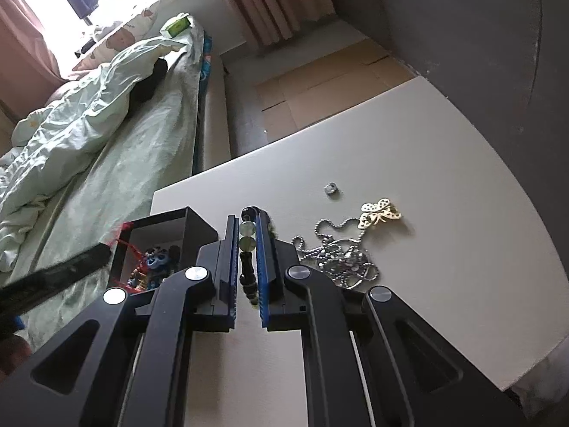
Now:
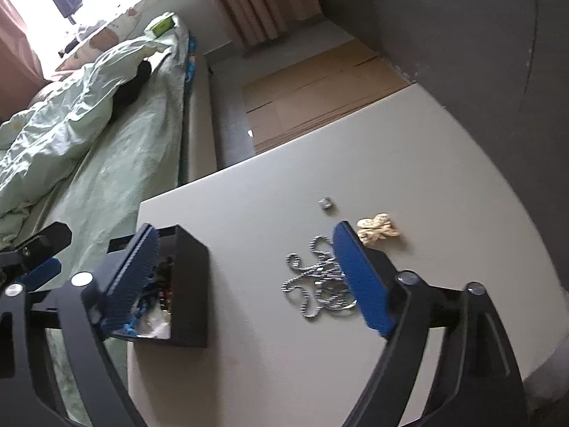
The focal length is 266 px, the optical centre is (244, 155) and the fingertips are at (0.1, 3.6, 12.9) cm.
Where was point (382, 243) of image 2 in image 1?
[383, 226]
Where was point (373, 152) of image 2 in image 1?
[376, 141]
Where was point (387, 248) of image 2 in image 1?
[390, 231]
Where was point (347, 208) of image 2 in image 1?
[350, 193]
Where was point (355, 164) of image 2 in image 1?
[358, 152]
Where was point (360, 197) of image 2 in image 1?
[363, 182]
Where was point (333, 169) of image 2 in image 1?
[338, 157]
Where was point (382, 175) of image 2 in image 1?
[384, 162]
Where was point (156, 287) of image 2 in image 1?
[166, 268]
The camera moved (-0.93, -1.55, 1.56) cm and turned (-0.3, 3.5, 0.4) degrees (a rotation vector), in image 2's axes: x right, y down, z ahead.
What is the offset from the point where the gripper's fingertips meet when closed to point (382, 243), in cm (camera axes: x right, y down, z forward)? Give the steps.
Same point in image 1: (383, 226)
Lens distortion: too large to triangulate
Estimated depth ≈ 20.6 cm
Right of the camera ≈ 12.4 cm
Down from the camera ≈ 8.0 cm
From the fingertips = (right, down, depth) - fingertips = (12.4, 8.0, 20.6) - (0.1, 3.6, 12.9) = (12.3, 4.4, 7.7) cm
Between the fingers? no
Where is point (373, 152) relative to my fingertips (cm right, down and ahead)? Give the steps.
Same point in image 1: (376, 141)
Lens distortion: too large to triangulate
Estimated depth ≈ 27.0 cm
Right of the camera ≈ 14.3 cm
Down from the camera ≈ -0.3 cm
From the fingertips = (right, down, depth) - fingertips = (14.3, -0.3, 27.0) - (0.1, 3.6, 12.9) = (14.2, -3.9, 14.1) cm
Between the fingers? no
